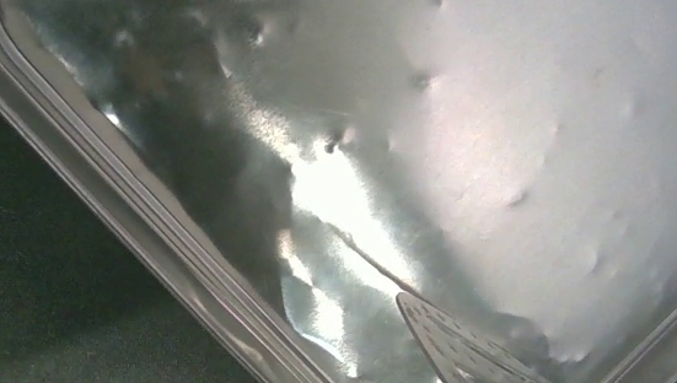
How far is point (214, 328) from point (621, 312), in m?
0.109 m
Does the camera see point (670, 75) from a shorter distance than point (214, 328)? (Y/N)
N
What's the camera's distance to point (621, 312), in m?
0.149 m
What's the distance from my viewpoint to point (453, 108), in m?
0.106 m
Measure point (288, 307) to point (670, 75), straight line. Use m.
0.100 m
